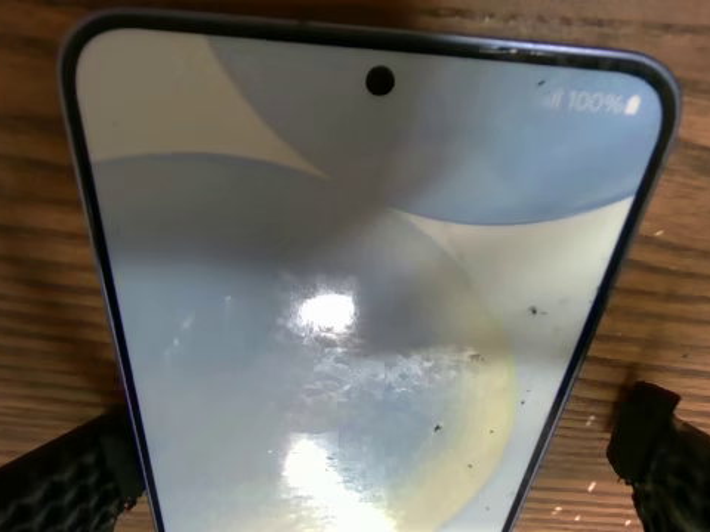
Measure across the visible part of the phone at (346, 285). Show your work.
True span: about 7.8 cm
Endpoints: (97, 266), (603, 305)
Apparent span = sqrt((603 - 97)^2 + (305 - 266)^2) = 508 px
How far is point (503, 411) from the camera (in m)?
0.09
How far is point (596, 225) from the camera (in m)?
0.07
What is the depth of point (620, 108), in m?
0.06
